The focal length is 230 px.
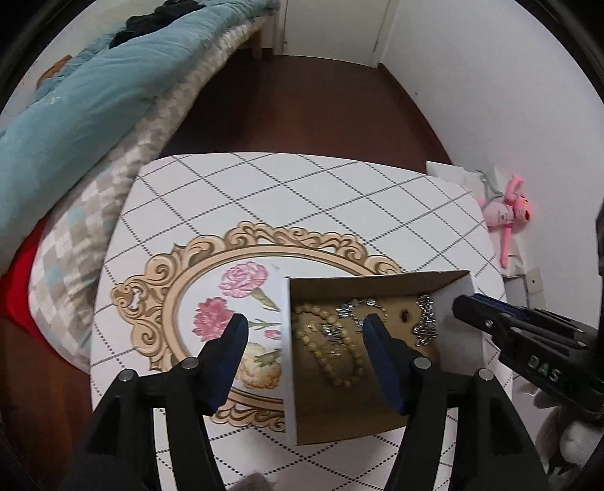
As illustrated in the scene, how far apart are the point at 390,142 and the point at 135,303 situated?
1.251 m

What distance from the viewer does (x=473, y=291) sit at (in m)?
0.176

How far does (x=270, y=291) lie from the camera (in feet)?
0.748

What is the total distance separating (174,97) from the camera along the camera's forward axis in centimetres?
37.0

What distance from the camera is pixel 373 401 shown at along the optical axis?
191 millimetres

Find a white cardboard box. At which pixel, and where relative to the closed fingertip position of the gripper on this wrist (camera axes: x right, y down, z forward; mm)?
[457, 332], offset (158, 44, 61)

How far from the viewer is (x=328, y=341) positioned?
21.1cm

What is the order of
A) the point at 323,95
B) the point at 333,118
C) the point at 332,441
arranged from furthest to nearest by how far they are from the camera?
the point at 323,95
the point at 333,118
the point at 332,441

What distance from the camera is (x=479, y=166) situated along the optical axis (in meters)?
0.744

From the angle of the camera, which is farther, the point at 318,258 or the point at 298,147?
the point at 298,147

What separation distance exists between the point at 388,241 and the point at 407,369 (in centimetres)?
21.2

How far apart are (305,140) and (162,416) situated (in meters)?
1.074

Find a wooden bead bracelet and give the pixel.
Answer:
(318, 354)

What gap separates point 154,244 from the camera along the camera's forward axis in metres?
0.231

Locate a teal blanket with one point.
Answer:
(94, 83)

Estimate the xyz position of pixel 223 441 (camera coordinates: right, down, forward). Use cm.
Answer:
(-7.7, 17.8, 16.1)

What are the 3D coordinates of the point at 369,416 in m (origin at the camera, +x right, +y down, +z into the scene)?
(0.058, 0.142, 0.164)

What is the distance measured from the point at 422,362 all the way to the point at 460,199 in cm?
35.7

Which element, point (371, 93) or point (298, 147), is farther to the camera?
point (371, 93)

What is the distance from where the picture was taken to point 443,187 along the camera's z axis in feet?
1.060
